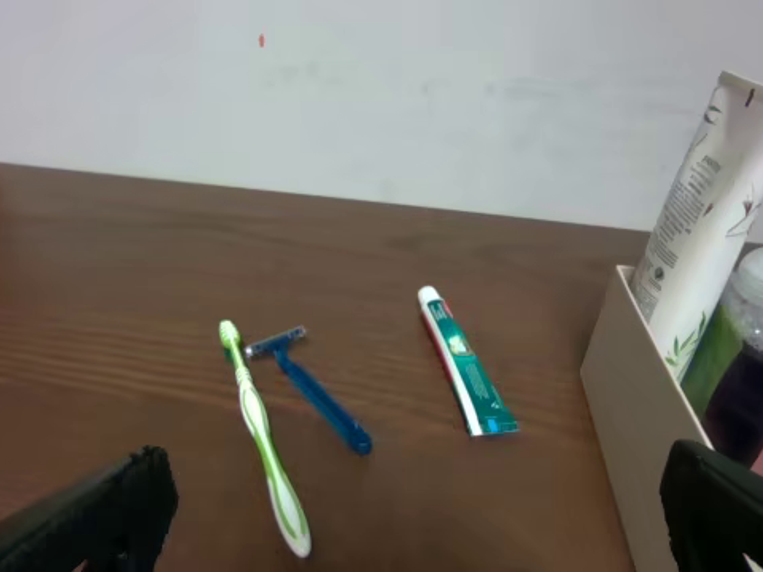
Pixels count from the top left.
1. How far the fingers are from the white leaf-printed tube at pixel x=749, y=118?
~0.249 metres
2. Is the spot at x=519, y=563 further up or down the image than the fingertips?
down
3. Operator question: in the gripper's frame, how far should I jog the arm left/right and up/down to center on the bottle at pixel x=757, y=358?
right 0.186 metres, then down 0.081 metres
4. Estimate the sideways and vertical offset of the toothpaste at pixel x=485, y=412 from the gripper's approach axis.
right 0.050 metres, then down 0.141 metres
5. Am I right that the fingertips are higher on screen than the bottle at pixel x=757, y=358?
no
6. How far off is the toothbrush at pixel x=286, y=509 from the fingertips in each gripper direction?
left 0.059 metres, then down 0.139 metres, then forward 0.109 metres
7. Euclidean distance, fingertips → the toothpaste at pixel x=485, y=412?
~0.239 metres
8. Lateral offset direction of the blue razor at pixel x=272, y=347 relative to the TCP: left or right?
left
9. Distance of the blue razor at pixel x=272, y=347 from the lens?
~0.370 metres
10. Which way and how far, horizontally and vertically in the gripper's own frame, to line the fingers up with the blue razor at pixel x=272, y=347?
left 0.096 metres, then down 0.130 metres
